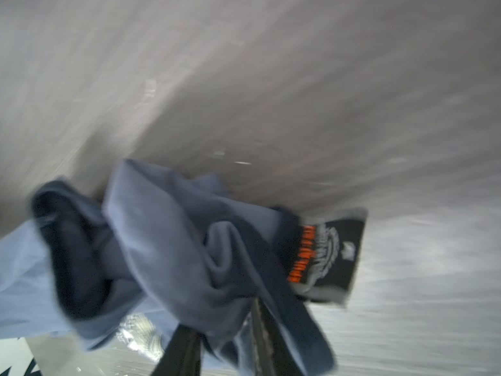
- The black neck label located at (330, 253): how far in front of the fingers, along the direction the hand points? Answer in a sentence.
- In the pointing direction, the distance still to close between the jaws and the black neck label located at (330, 253) is 2.3 cm.
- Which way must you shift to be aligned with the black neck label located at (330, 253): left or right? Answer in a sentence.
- With the gripper as reference, the black neck label located at (330, 253) sits to the right.
